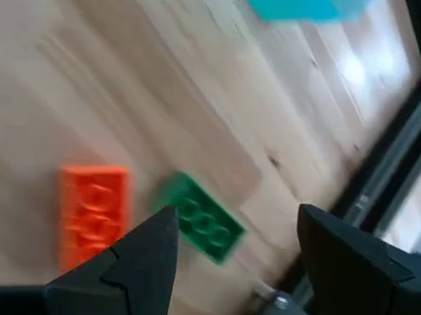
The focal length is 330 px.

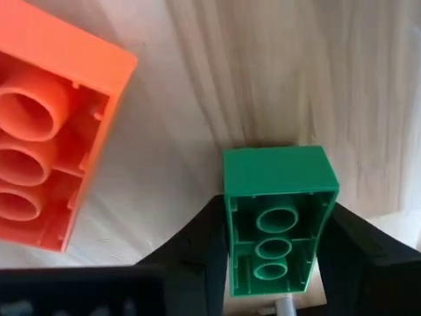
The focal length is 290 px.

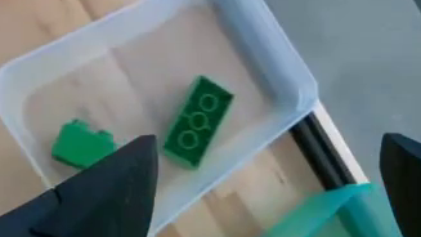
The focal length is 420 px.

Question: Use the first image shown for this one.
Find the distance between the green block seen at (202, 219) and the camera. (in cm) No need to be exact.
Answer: Roughly 21 cm from the viewpoint.

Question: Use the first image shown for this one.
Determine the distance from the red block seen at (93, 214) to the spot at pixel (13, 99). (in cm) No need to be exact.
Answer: 7 cm

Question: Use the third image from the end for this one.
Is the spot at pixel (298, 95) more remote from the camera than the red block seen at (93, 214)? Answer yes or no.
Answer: Yes.

